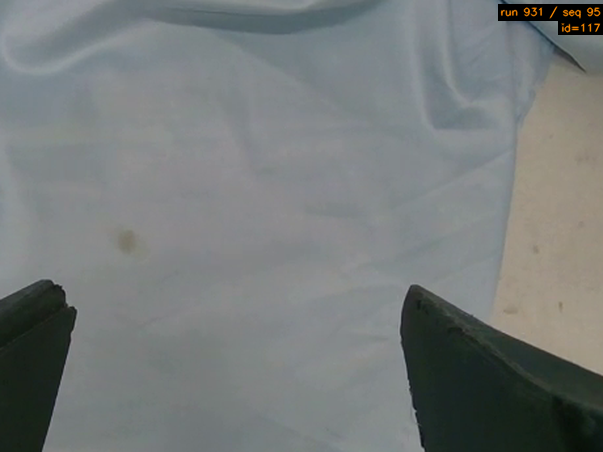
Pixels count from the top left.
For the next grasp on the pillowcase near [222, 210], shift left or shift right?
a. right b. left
b

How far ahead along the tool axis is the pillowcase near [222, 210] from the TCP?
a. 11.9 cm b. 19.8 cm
a

